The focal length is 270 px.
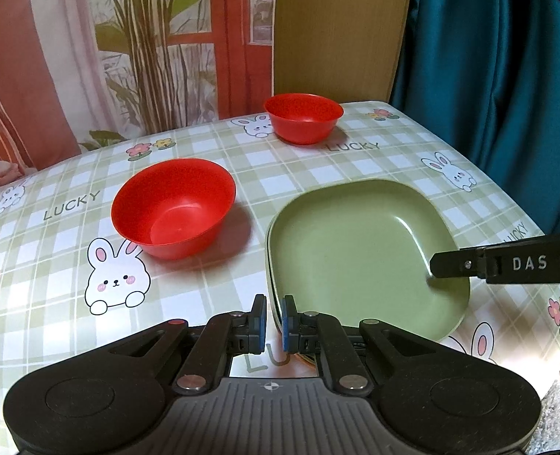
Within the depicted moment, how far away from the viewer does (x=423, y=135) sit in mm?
459

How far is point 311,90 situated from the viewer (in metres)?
0.524

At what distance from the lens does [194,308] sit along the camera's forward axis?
0.697 ft

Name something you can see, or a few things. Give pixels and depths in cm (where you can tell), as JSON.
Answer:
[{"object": "square green plate", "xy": [354, 252], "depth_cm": 20.4}, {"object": "printed backdrop", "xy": [149, 60], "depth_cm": 35.3}, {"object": "teal curtain", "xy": [498, 79]}]

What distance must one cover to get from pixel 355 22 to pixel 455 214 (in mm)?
419

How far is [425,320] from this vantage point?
17.4 cm

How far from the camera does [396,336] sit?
0.266 feet

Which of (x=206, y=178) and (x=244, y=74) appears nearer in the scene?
(x=206, y=178)

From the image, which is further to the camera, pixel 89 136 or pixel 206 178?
pixel 89 136

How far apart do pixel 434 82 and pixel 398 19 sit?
0.162 meters

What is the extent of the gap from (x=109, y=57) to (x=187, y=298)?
39.8 centimetres

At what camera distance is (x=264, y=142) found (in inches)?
15.40

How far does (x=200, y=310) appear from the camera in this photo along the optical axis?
0.693 feet

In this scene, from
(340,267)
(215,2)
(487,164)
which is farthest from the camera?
(487,164)

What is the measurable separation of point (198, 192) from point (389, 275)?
0.201 meters

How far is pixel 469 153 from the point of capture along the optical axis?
503mm

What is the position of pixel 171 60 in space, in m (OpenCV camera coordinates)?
(-0.177, -0.279, 0.369)

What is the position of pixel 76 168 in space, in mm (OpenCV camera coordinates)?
(-326, -99, 346)
